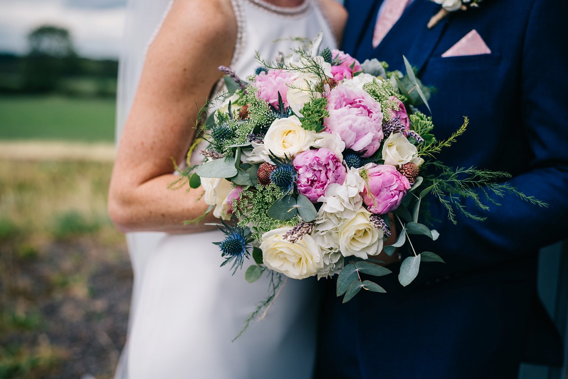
* **the pink peony at (355, 119) camera distance:** 0.767 m
* **the white rose at (291, 254) long side:** 0.081 m
* **the pink peony at (355, 119) est. width:** 0.093 m
